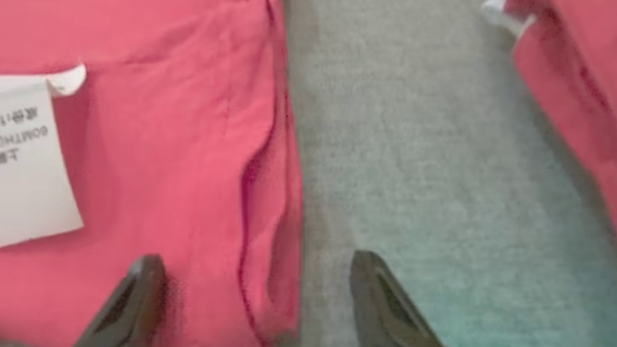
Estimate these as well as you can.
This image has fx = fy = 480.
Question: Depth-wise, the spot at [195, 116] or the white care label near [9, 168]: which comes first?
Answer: white care label near [9, 168]

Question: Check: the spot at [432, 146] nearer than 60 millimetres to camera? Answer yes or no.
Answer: no

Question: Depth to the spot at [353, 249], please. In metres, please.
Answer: 0.106

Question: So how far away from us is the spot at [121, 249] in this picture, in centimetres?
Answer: 10.0

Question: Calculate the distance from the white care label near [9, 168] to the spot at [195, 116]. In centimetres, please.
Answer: 4.5

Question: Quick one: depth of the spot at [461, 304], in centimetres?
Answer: 9.9

